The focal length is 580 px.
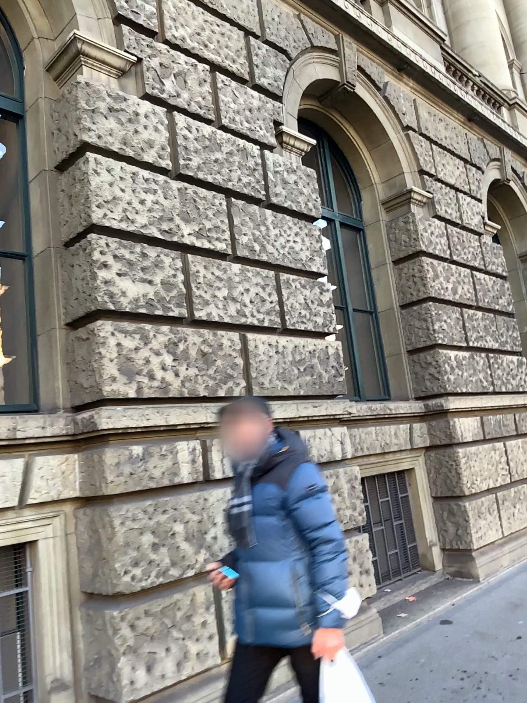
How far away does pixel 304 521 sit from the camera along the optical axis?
223cm

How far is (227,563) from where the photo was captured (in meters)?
2.37

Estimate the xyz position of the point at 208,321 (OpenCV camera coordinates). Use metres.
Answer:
(-0.35, -0.15, 3.83)

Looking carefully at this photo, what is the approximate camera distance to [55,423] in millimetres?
3191

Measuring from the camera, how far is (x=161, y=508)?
3.26 metres

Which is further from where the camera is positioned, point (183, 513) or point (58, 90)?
point (58, 90)

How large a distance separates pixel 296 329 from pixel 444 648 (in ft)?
8.13

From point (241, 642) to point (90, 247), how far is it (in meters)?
2.24

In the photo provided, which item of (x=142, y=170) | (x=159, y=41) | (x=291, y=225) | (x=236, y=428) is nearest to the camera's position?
(x=236, y=428)

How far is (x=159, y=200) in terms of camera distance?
3.74 m

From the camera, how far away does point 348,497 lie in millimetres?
4445

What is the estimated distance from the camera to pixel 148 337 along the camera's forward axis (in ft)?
11.3

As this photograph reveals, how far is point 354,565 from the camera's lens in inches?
170

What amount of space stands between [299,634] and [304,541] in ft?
1.10

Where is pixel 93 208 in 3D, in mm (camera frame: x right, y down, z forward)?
(-989, -791, 3412)

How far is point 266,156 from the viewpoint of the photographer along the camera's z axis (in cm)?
469

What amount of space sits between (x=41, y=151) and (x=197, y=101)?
1186mm

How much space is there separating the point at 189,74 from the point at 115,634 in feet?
12.0

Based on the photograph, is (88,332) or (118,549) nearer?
(118,549)

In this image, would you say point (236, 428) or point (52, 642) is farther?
point (52, 642)

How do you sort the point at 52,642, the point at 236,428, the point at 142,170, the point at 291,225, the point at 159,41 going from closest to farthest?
1. the point at 236,428
2. the point at 52,642
3. the point at 142,170
4. the point at 159,41
5. the point at 291,225

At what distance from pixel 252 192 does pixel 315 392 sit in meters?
1.61

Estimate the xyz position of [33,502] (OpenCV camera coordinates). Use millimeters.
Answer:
(-1225, 847, 3115)
